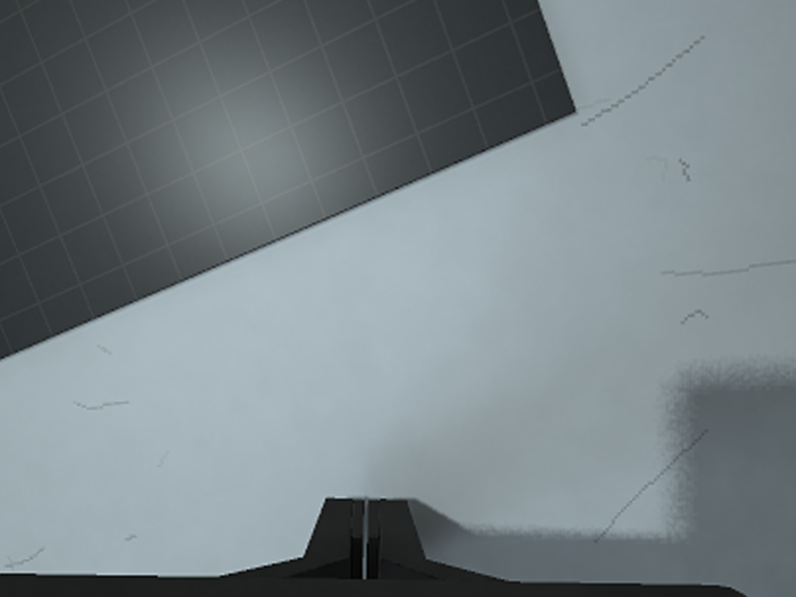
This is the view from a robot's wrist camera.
Horizontal and vertical move so the jaws point at the spot at (14,54) in millimetres? Just the number. Positive means right and up.
(-75, +99)

What's the camera depth reading for the spot at (14,54) in millimetres? Just the number.
126

